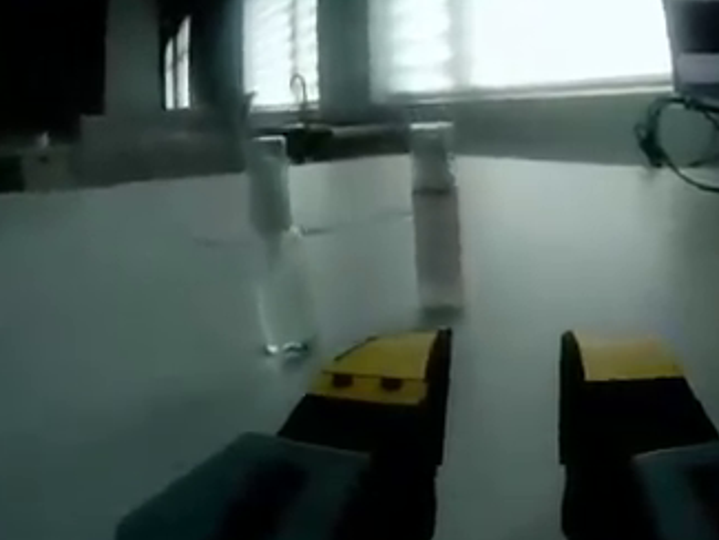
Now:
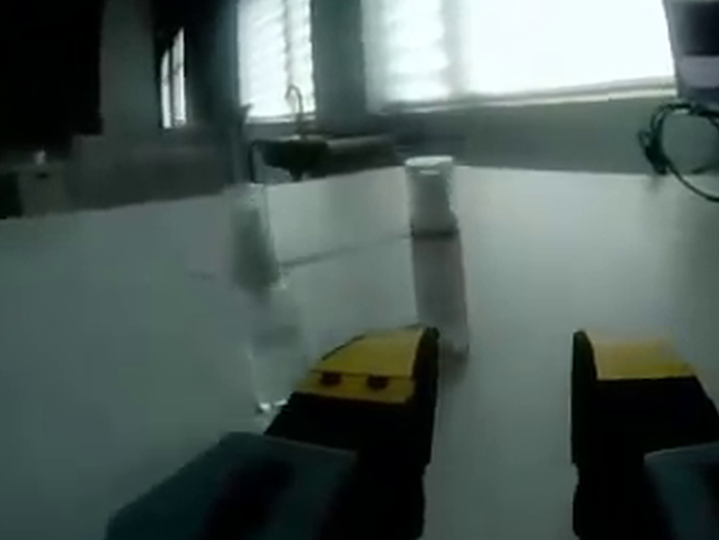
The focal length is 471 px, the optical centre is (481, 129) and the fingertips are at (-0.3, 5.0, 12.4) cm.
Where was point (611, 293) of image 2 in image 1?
[605, 282]
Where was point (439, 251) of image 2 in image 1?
[438, 207]
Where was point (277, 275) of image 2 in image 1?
[294, 223]
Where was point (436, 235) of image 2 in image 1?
[436, 192]
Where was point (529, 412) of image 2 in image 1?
[521, 397]
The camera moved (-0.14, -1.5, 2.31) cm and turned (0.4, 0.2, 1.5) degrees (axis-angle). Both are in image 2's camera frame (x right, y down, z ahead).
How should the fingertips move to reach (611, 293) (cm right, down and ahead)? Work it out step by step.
Match in image 1: (605, 282)
Lens distortion: too large to triangulate
Depth by eye ~ 34.4 cm
Right of the camera ~ 10.2 cm
Down from the camera ~ 12.9 cm
Offset = (right, down, depth) - fingertips = (10.2, 12.9, 34.4) - (-0.3, 5.0, 12.4) = (10.5, 7.9, 22.0) cm
If I closed now, would that point be between the fingertips? no
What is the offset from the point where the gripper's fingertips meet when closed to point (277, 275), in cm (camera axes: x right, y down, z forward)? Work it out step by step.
Match in image 1: (294, 223)
Lens distortion: too large to triangulate
Depth by eye ~ 20.5 cm
Right of the camera ~ -9.9 cm
Down from the camera ~ 7.1 cm
Offset = (right, down, depth) - fingertips = (-9.9, 7.1, 20.5) - (-0.3, 5.0, 12.4) = (-9.6, 2.1, 8.1) cm
If I closed now, would that point be between the fingertips? no
